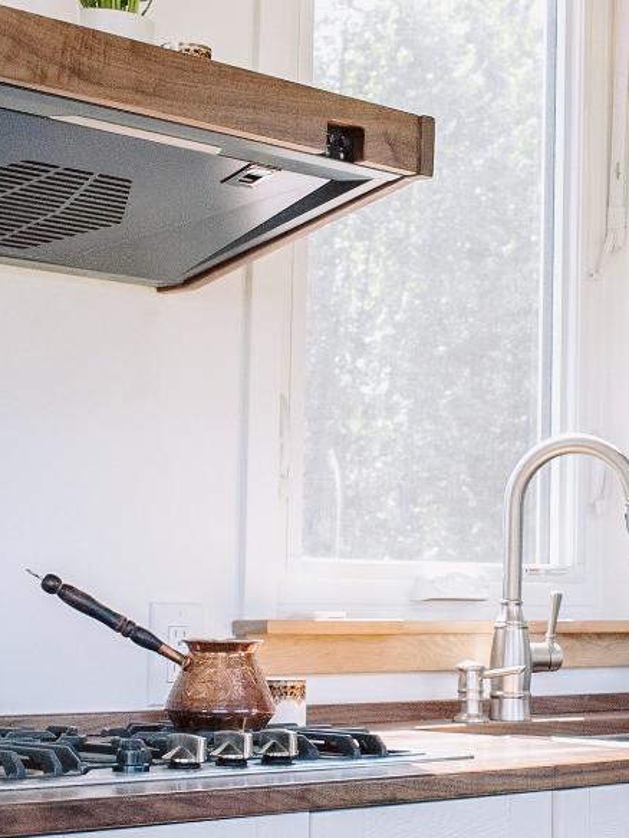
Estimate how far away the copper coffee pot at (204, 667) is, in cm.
216.2
